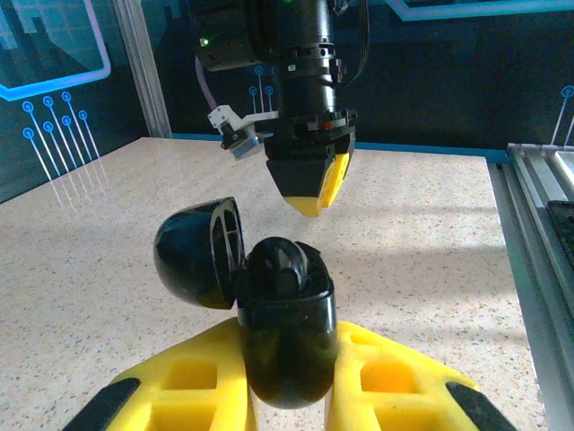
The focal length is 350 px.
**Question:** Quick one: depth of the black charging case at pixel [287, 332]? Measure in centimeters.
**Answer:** Its depth is about 6.3 cm.

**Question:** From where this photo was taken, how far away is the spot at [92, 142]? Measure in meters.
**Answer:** 0.689 m from the camera.

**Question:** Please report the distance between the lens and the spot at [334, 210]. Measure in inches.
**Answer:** Estimated at 17.6 in.

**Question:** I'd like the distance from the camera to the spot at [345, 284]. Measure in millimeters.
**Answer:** Depth: 328 mm.

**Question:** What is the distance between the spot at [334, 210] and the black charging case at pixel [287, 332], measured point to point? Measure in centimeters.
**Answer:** Best guess: 39.0 cm.

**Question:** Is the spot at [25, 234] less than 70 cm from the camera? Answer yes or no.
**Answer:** yes

